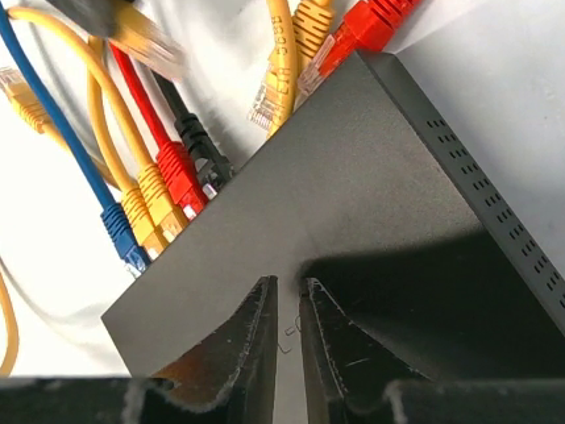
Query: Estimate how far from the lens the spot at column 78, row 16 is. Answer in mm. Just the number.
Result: 161
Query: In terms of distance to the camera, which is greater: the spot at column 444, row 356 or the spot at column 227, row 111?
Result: spot at column 227, row 111
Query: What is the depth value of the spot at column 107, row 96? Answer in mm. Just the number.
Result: 226
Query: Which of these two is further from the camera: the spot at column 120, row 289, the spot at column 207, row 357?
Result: spot at column 120, row 289
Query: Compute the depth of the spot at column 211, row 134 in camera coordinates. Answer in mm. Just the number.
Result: 207
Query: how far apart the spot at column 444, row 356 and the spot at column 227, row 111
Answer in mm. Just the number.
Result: 119
